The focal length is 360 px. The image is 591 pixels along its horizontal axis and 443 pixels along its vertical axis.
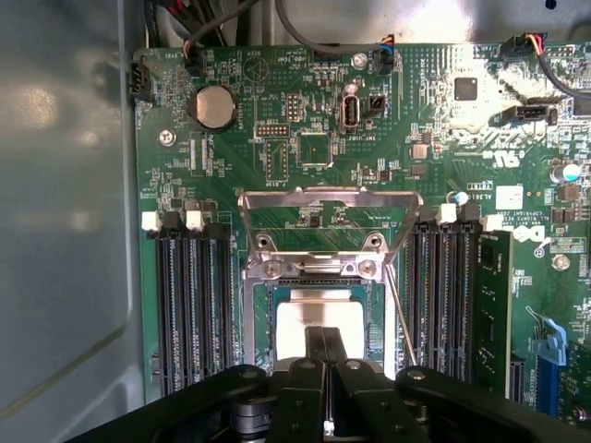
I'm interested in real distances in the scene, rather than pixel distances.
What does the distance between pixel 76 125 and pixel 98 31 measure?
46 mm

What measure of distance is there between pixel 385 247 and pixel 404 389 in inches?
3.67

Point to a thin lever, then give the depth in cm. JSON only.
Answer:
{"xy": [400, 309], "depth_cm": 18.1}

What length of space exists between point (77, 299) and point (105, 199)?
45 millimetres

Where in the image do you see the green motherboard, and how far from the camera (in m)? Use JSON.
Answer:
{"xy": [276, 138], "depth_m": 0.181}

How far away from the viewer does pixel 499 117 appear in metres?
0.178

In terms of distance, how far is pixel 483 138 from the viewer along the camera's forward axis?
17.8cm

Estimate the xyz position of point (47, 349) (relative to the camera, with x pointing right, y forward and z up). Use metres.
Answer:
(-0.084, 0.121, -0.042)

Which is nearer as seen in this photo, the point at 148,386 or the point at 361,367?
the point at 361,367

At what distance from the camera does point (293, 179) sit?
18.2cm

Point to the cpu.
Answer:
[301,324]

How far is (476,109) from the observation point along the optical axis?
0.583 feet

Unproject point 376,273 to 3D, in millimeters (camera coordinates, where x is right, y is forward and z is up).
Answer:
(40, 179, -24)

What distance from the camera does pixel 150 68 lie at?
0.180m

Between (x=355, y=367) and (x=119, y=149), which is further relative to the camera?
(x=119, y=149)

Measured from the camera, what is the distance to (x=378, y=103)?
17.0 centimetres

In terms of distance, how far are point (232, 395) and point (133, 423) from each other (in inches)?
0.93

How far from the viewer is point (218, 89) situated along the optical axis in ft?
0.573

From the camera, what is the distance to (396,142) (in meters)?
0.179
